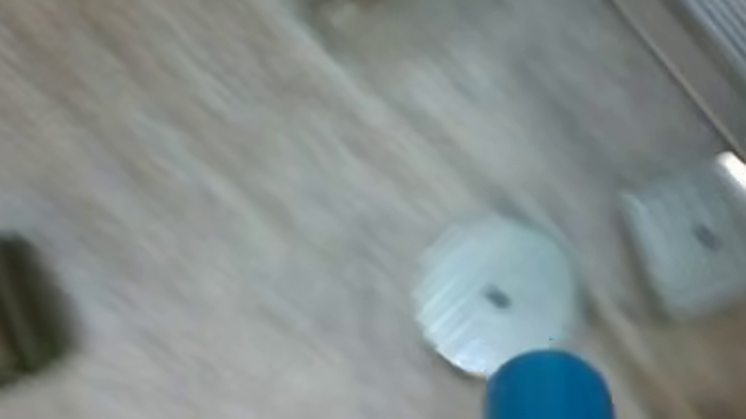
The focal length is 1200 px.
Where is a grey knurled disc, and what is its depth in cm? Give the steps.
Location: (497, 290)
Edge pixels: (419, 324), (570, 260)
Apparent size = sqrt((570 - 419)^2 + (324 - 260)^2) = 164 px
Physical size: about 5.0 cm
Distance from the camera = focal length * physical size / apparent size = 1200 * 5.0 / 164 = 36.6 cm
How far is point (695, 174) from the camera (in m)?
0.373
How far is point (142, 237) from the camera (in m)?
0.396
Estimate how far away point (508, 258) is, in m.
0.367
